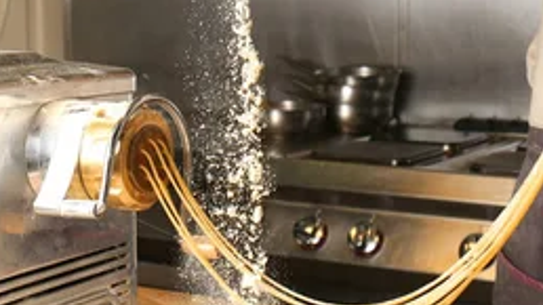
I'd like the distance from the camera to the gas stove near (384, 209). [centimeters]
230.4 cm
